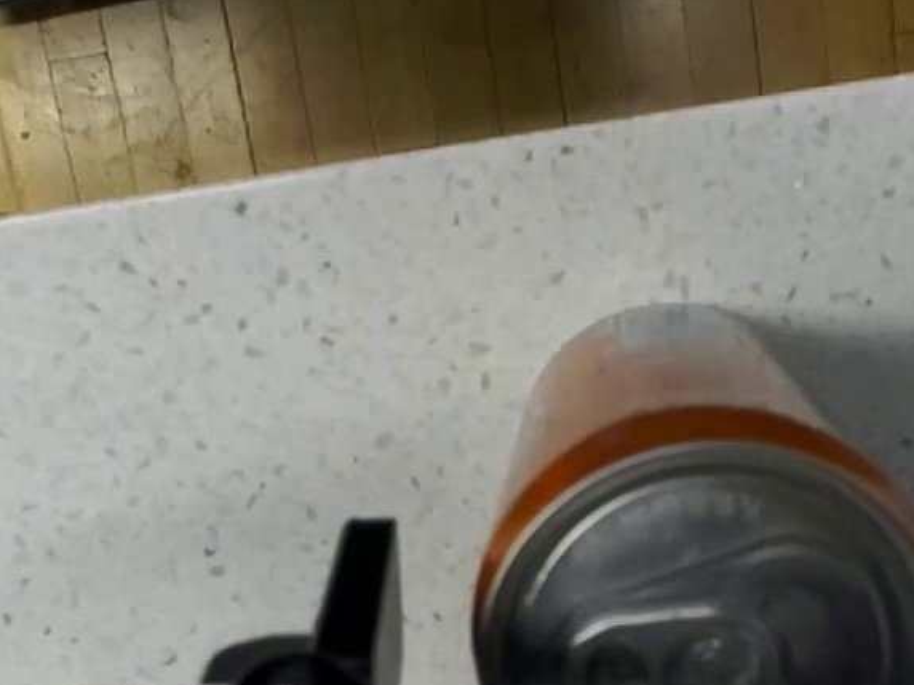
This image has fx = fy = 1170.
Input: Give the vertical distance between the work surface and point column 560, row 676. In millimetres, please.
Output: 103 millimeters
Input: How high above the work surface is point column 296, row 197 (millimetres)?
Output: 0 millimeters
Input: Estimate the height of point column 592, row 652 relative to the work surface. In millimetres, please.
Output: 104 millimeters
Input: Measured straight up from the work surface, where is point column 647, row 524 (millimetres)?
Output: 102 millimeters
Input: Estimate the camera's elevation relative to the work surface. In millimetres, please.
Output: 226 millimeters
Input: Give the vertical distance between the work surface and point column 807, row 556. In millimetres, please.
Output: 103 millimeters
